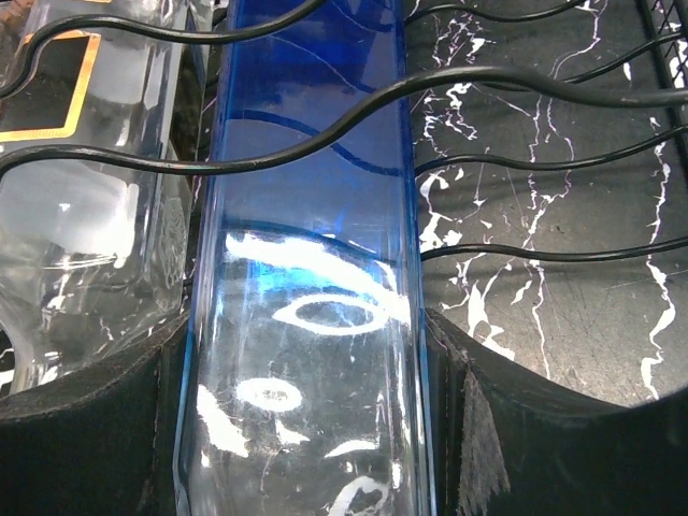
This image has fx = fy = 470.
What distance is the spot at (160,452) from the camera at in centimeters? Number only.
Answer:
9.9
Guess how far the spot at (166,350) is from the lens. In centimeters, please. Number only.
Answer:
10.4
ok so the spot at (102,247) and the spot at (280,327), which one is further away from the camera in this shot
Answer:
spot at (102,247)
What depth would a depth sensor at the camera report for the spot at (248,69) in centimeters? Number only.
Answer:
15.1
How far away does the spot at (83,328) sit from the point where this was shot in centimeters? Number only.
Answer:
16.0
Find the depth of the spot at (114,325). In centimeters, please. Number only.
Answer:
16.7
